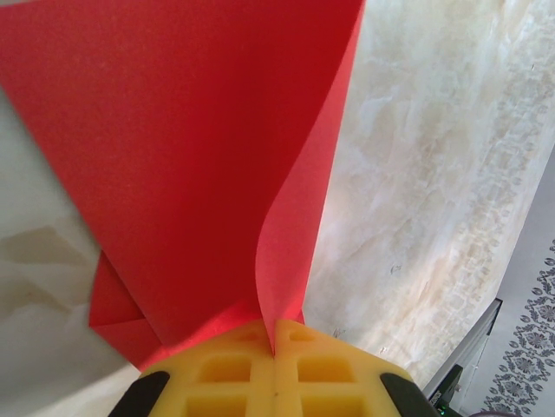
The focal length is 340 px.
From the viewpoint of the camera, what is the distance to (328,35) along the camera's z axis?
0.096 m

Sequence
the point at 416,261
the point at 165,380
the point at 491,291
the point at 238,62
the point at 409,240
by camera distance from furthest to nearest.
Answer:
the point at 491,291 → the point at 416,261 → the point at 409,240 → the point at 238,62 → the point at 165,380

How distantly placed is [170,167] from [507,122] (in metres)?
0.287

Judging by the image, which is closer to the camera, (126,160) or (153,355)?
(126,160)

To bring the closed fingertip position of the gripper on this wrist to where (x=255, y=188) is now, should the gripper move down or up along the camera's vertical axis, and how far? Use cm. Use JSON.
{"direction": "up", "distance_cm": 4.1}

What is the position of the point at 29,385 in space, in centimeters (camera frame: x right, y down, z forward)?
(-5.2, 3.7, 7.2)

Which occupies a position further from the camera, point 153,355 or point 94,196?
point 153,355

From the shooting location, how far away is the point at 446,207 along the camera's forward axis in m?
0.226

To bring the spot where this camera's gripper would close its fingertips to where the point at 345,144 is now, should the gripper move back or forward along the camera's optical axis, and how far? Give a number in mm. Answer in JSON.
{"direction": "forward", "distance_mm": 29}

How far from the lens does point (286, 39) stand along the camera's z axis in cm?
8.7

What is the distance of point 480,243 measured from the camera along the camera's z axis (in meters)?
0.342

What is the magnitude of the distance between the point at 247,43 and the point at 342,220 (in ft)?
0.262

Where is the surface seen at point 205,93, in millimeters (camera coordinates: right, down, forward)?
(-15, -27, 78)

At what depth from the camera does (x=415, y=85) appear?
0.473ft

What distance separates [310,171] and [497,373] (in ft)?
2.584

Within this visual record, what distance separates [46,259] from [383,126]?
12.2 cm

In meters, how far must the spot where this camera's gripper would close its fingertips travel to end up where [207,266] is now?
0.027

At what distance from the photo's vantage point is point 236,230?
9.8 cm

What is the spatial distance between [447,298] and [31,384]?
0.328 m

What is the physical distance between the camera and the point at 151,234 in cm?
8.0

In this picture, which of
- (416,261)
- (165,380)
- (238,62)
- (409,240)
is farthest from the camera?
(416,261)

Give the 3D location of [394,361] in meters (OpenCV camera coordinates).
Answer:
(0.094, 0.116, 0.262)

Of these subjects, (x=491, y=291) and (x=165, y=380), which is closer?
(x=165, y=380)

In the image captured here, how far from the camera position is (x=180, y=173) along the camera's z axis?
3.16 inches

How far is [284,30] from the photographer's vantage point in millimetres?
86

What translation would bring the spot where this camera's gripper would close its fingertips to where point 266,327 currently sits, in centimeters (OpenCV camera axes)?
(-0.2, -0.6, -1.0)

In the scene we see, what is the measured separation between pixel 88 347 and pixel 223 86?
69 mm
